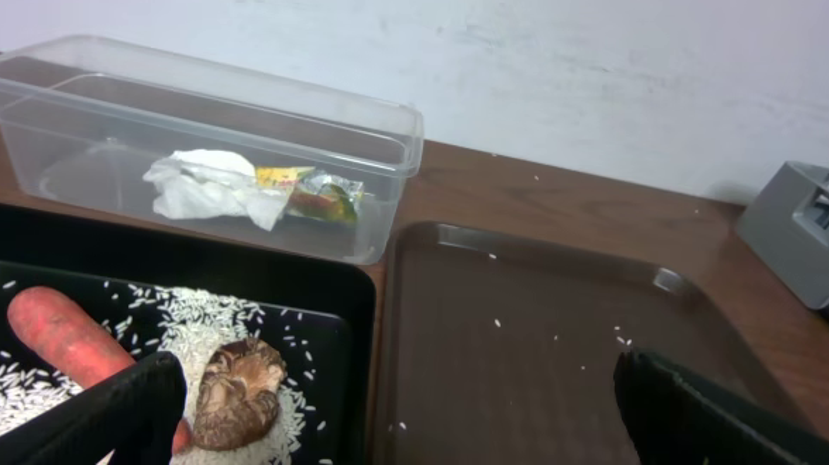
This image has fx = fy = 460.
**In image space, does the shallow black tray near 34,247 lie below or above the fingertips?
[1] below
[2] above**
2

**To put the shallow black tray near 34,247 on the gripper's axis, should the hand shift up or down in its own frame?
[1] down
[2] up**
1

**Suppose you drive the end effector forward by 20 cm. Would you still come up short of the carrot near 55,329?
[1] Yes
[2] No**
2

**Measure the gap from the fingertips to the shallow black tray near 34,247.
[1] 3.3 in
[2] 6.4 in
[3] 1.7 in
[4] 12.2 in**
4

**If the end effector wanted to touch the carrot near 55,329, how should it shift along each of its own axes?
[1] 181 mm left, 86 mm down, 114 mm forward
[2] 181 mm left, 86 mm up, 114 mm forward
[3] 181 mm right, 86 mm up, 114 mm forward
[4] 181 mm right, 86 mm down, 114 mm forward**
1

